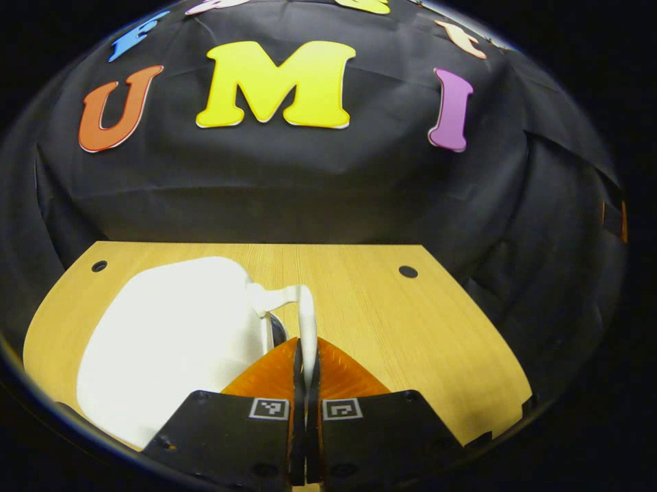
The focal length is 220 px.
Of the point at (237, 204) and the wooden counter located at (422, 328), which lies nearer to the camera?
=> The wooden counter located at (422, 328) is closer to the camera.
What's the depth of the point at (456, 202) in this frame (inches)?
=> Looks like 23.7 inches.
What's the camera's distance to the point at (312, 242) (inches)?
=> That's 23.2 inches.
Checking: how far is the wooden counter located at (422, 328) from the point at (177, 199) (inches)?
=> Looks like 25.4 inches.
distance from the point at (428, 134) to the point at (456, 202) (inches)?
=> Best guess: 10.6 inches.
